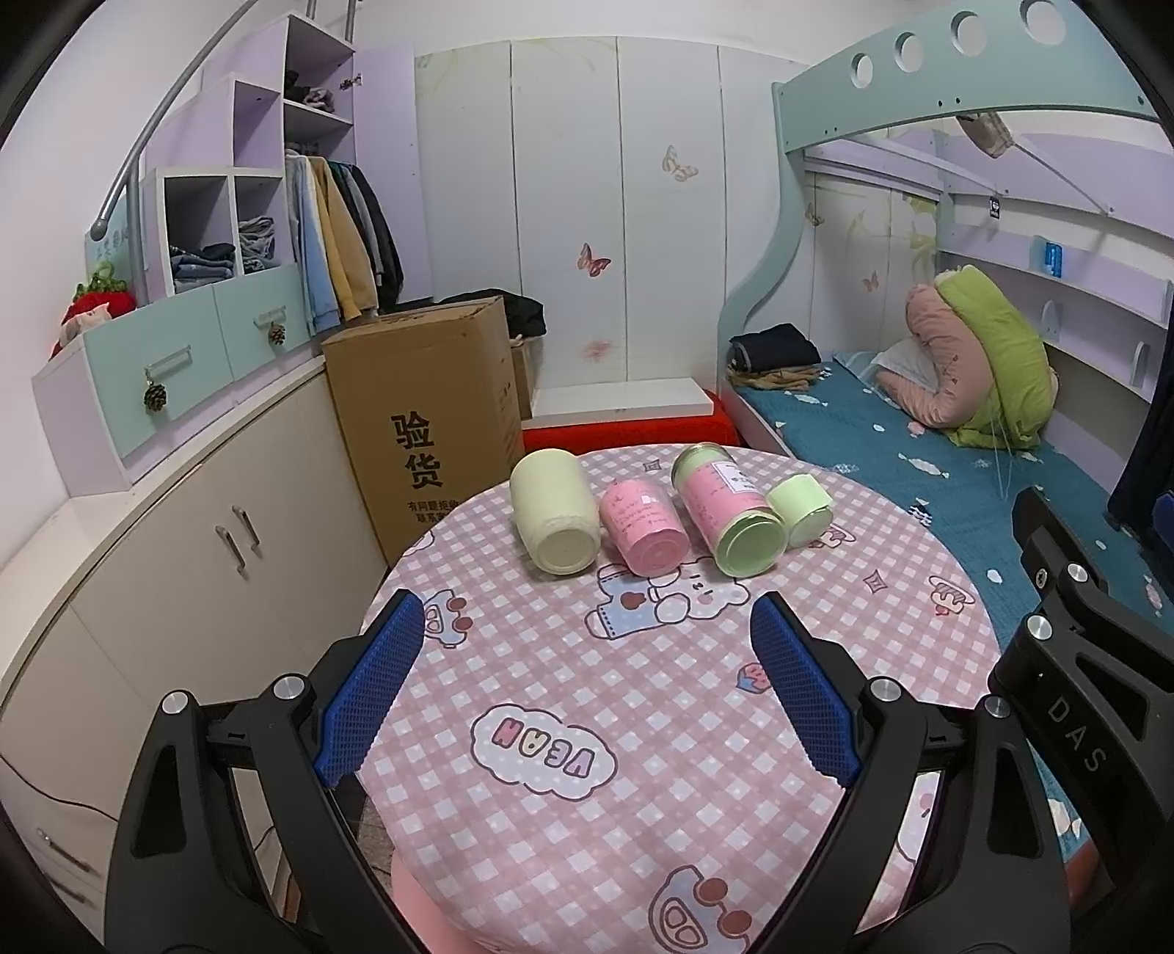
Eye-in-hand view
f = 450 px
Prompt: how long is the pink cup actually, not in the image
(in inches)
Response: 3.6

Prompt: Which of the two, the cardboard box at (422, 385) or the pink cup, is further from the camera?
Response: cardboard box

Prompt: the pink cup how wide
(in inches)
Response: 2.2

